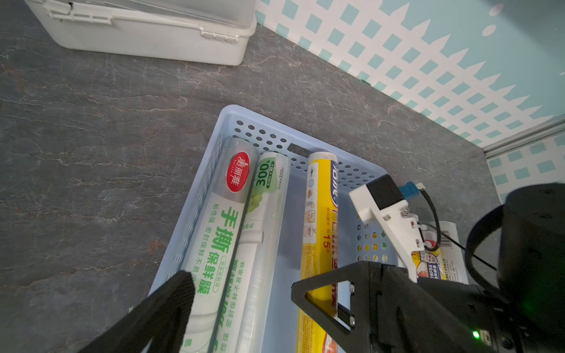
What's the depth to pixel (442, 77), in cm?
Pixel (442, 77) is at a depth of 50.8 cm.

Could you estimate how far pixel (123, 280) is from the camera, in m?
The distance from the camera to pixel (123, 280) is 0.204 m.

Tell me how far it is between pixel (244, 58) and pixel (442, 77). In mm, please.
Pixel (244, 58) and pixel (442, 77) sit about 501 mm from each other.

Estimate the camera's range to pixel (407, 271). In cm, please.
Along the camera's viewing axis, pixel (407, 271) is 16.1 cm out.

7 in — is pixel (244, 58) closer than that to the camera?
no

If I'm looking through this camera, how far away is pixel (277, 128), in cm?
The distance from the camera to pixel (277, 128) is 24.9 cm.

